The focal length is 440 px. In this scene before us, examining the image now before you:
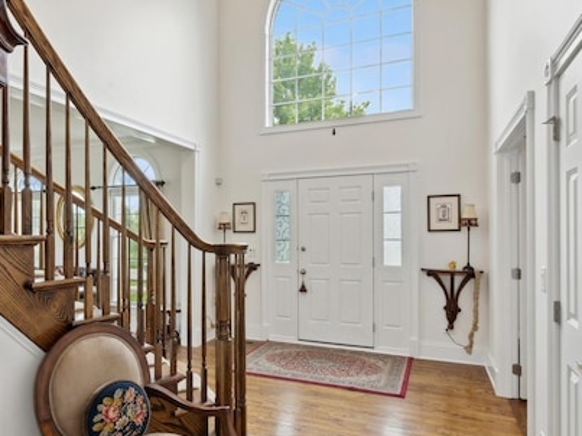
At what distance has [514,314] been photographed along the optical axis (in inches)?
145

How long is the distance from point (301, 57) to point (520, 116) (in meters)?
3.33

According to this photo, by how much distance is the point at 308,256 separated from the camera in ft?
17.4

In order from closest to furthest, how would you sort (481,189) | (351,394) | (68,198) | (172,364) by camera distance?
(68,198)
(172,364)
(351,394)
(481,189)

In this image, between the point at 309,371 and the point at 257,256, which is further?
the point at 257,256

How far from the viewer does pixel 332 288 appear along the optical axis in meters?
5.16

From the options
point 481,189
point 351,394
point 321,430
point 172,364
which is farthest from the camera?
point 481,189

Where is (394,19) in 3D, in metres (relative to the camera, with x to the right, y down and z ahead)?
(1.16, -2.24, 5.17)

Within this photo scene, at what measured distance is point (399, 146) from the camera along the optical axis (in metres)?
4.98

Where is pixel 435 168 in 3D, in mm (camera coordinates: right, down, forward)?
(1501, -521, 4837)

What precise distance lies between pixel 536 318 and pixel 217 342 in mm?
1728

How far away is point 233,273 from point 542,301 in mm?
1608

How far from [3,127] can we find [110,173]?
4473mm

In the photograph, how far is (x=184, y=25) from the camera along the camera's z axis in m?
4.94

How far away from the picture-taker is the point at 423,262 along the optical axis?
485 cm

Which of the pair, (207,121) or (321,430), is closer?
(321,430)

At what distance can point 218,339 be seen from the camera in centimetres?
242

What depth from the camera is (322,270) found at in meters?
5.23

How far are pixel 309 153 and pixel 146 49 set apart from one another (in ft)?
7.02

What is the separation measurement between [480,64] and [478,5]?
0.60 m

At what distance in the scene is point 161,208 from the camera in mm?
2230

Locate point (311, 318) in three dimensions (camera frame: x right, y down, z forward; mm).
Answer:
(224, 1188, 5245)

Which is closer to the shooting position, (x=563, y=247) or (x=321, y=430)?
(x=563, y=247)
